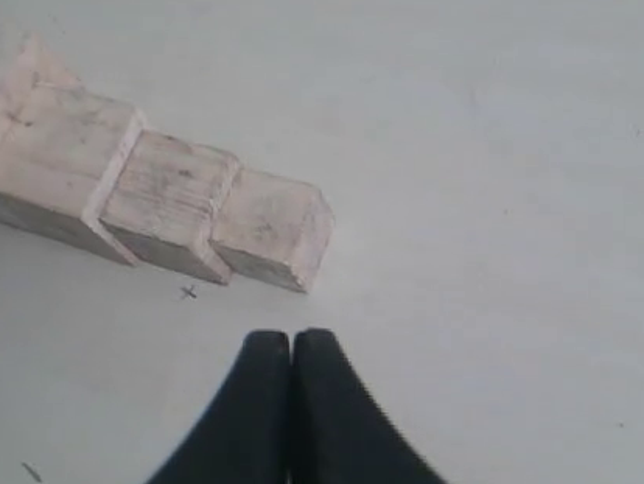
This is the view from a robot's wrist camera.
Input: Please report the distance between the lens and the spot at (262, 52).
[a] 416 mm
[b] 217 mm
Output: a
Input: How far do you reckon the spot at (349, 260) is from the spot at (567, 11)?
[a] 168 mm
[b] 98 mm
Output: a
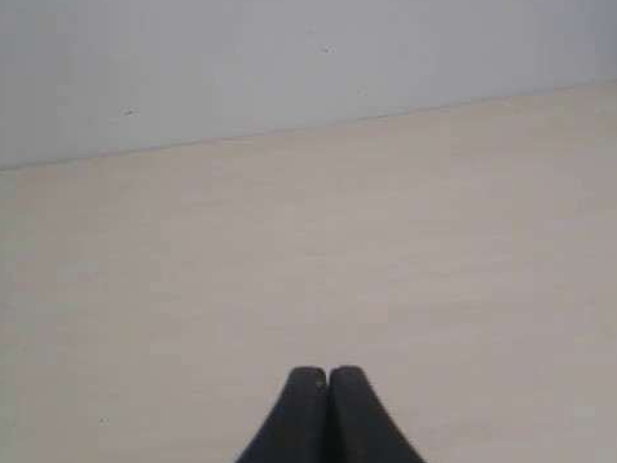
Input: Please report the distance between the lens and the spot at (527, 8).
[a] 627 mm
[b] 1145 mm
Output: a
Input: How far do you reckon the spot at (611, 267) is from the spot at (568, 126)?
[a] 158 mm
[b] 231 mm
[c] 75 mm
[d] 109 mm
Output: b
